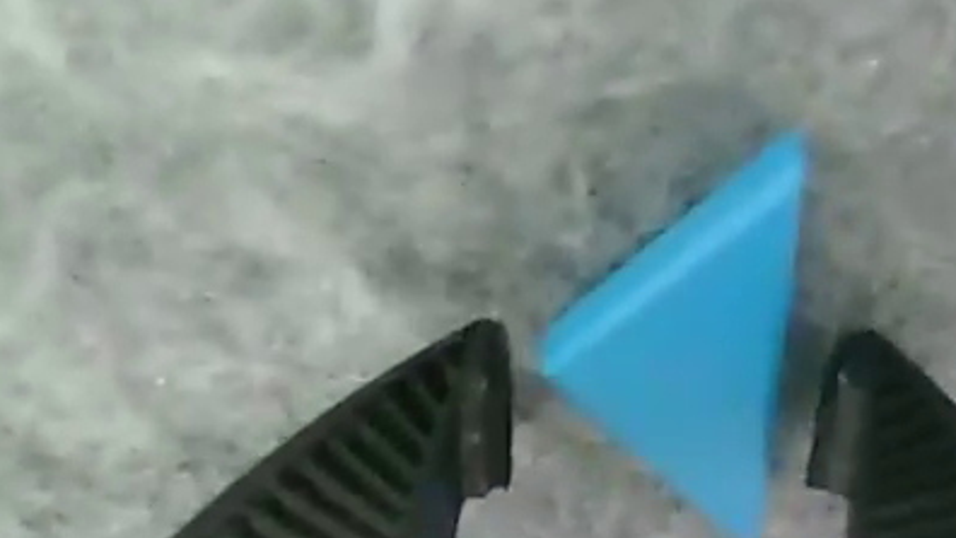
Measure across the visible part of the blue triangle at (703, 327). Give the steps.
True size ≈ 2.3 cm
Edges: (568, 308), (788, 340)
Apparent size = √((788 - 568)² + (340 - 308)²) = 222 px
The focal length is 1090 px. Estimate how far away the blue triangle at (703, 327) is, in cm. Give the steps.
Distance = focal length · true size / apparent size = 1090 · 2.3 / 222 = 11.3 cm
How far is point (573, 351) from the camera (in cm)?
11.2
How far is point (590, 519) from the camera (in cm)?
13.3
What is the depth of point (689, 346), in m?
0.113
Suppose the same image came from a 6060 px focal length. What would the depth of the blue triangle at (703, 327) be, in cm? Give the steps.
Distance = focal length · true size / apparent size = 6060 · 2.3 / 222 = 62.8 cm
